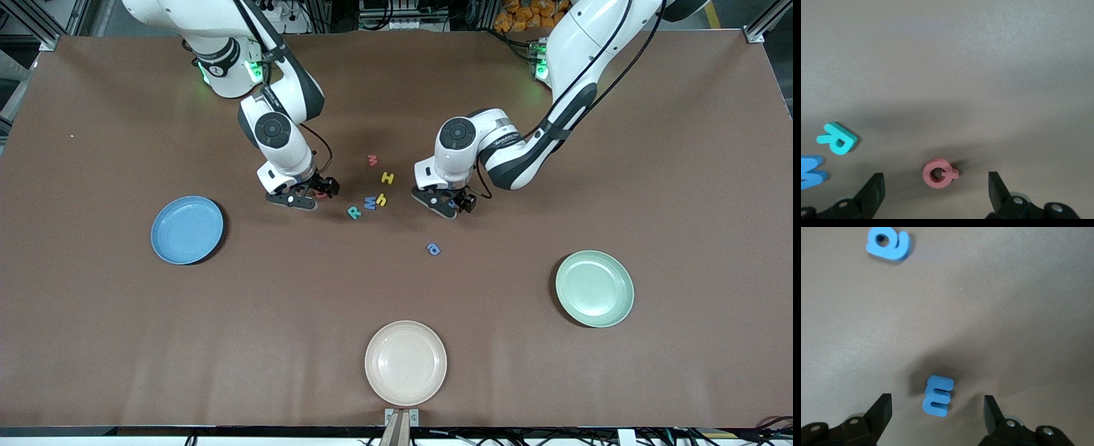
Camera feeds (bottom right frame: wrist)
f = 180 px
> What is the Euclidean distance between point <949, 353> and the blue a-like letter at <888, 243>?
My estimate is 10.6 cm.
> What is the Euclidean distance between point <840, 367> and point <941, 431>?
My estimate is 11.6 cm.
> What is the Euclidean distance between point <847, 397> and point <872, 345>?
My estimate is 6.0 cm.
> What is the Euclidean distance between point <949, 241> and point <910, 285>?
My estimate is 4.8 cm.
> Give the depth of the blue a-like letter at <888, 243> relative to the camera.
About 14.7 cm from the camera.
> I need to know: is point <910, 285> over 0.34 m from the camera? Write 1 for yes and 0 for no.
0
